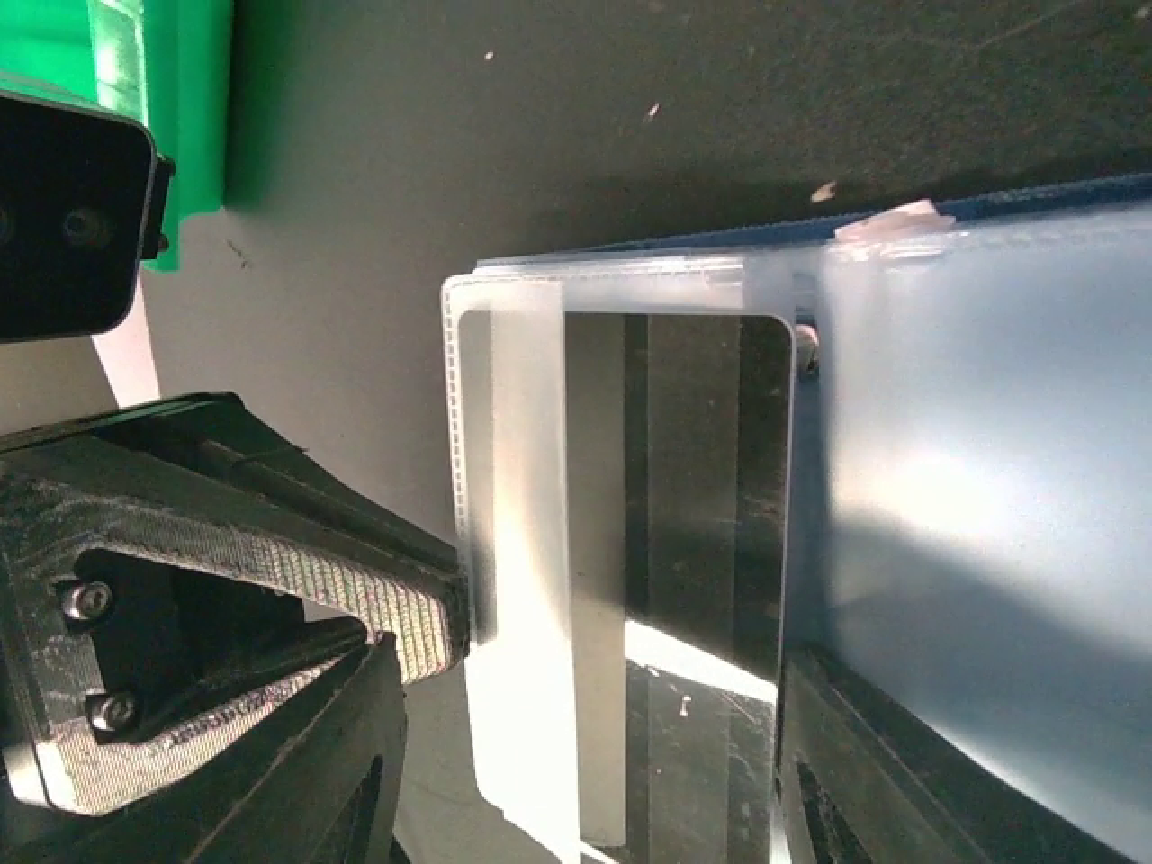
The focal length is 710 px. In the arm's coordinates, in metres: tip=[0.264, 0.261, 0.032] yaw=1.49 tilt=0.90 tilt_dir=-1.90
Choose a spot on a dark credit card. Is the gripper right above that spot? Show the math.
Dark credit card: pixel (695, 524)
Going straight down, the gripper lands at: (642, 654)
Error right in the image ≈ 0.006 m
Error up in the image ≈ 0.022 m
Image right, in the arm's axes = (cos(yaw), sin(yaw)) = (cos(1.49), sin(1.49)) = (0.081, 0.997)
Image up, in the arm's axes = (-sin(yaw), cos(yaw)) = (-0.997, 0.081)
Move = error right · image right + error up · image up = 0.006 · (0.081, 0.997) + 0.022 · (-0.997, 0.081) = (-0.021, 0.008) m
New position = tip + move = (0.264, 0.261) + (-0.021, 0.008) = (0.243, 0.269) m
Length of the move = √((-0.021)² + 0.008²) = 0.022 m
Lined up (within 0.02 m)? 0.022 ≥ 0.02, so no
